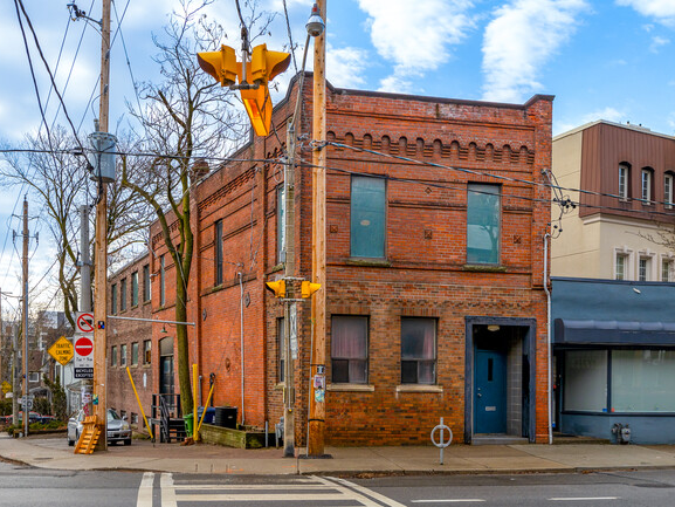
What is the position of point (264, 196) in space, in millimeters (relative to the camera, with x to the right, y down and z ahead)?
(-1976, -1562, 20752)

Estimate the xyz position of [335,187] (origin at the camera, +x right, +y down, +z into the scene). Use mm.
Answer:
(-57, -1575, 18345)

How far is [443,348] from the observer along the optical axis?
18622 mm

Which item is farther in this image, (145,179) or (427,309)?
(145,179)

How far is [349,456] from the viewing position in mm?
16209

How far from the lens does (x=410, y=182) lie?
738 inches

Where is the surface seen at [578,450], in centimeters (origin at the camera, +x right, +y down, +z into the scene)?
(565, 461, 1800)

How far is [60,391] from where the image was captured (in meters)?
50.4

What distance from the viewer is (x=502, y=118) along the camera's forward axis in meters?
19.4

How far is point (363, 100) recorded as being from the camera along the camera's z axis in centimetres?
1864

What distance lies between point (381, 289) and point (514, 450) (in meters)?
4.80

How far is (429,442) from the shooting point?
18.3 m

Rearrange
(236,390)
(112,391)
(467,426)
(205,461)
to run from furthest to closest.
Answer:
(112,391) → (236,390) → (467,426) → (205,461)

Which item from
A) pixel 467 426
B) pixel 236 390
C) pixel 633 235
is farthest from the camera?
pixel 633 235

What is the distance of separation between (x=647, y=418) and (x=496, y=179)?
24.2 ft

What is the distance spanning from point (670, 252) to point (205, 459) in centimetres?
2042

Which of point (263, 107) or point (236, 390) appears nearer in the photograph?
point (263, 107)

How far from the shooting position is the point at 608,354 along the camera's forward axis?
66.0 feet

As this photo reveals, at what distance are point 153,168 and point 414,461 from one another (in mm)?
14136

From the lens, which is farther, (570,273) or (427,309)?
(570,273)

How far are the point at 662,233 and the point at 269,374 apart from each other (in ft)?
55.1

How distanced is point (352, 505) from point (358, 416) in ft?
24.6

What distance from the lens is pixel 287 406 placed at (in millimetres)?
15720
